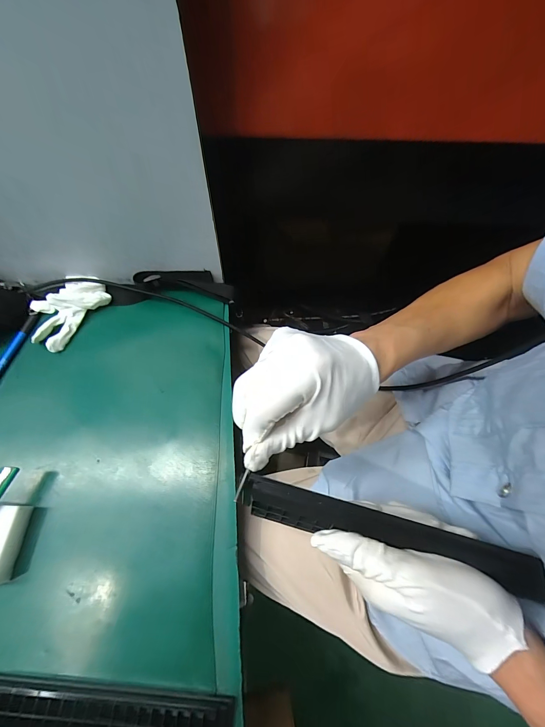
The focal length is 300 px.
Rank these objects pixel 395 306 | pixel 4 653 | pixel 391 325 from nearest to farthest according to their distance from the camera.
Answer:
1. pixel 391 325
2. pixel 4 653
3. pixel 395 306

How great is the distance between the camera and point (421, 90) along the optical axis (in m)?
0.370

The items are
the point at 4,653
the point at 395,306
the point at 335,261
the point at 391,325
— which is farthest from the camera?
the point at 395,306

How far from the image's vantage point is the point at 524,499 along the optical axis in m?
0.187

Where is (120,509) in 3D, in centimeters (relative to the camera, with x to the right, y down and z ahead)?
(-17.9, 17.1, 35.6)

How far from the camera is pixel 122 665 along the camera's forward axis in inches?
11.50

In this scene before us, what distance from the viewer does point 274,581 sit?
1.183 ft

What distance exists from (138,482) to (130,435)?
0.061m

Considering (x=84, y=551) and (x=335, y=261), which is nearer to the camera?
(x=84, y=551)

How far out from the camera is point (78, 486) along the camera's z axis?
0.364 meters

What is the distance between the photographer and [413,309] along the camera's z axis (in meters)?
0.282

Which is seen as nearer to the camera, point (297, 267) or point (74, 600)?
point (74, 600)

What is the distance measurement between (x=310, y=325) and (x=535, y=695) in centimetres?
100.9

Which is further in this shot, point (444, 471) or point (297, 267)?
point (297, 267)

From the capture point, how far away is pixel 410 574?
0.593 feet

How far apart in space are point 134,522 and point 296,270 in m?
0.800

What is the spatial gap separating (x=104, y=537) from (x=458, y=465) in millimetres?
374

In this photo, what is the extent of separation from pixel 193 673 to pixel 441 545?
0.894ft

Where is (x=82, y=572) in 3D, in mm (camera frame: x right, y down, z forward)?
(-205, 225, 326)

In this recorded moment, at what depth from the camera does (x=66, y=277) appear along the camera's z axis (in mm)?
445

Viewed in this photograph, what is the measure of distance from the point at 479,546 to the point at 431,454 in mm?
95

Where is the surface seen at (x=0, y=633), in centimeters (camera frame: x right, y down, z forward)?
(-27.6, 27.4, 30.7)

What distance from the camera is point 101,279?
0.457 m
